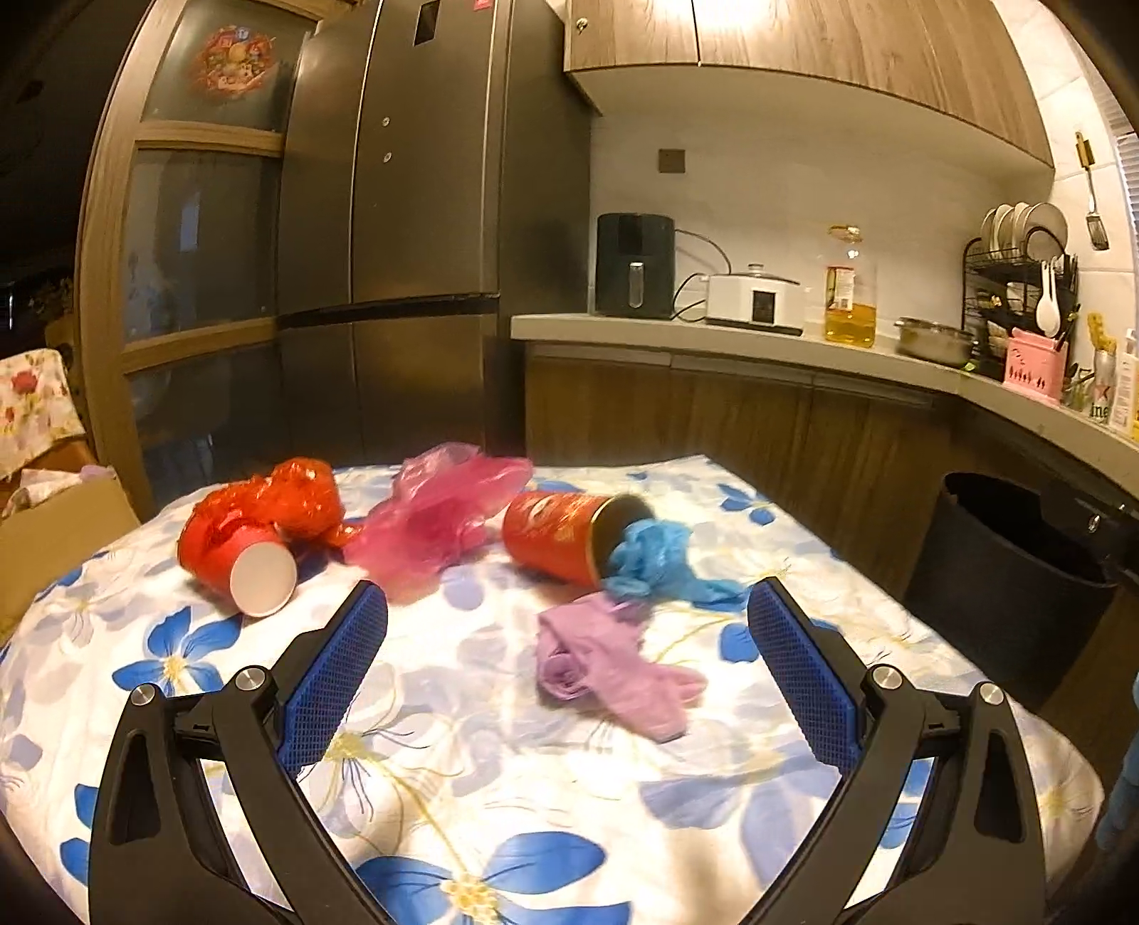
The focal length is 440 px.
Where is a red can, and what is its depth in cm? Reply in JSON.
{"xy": [563, 534], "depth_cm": 24.2}
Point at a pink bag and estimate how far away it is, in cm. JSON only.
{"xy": [445, 492], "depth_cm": 26.9}
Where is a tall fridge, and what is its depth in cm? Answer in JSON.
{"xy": [436, 165], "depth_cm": 72.2}
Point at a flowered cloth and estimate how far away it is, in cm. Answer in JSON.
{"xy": [476, 801], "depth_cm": 13.6}
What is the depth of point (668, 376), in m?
0.862
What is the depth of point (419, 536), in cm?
26.0
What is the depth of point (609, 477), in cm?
52.7
